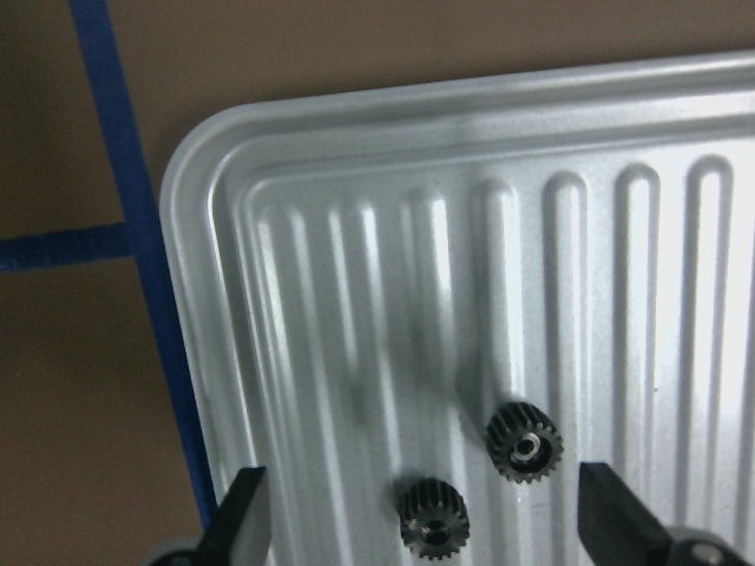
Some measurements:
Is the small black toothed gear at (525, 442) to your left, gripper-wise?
no
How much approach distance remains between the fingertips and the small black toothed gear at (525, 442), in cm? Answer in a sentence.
The gripper's remaining advance to be level with the small black toothed gear at (525, 442) is 0.8 cm.
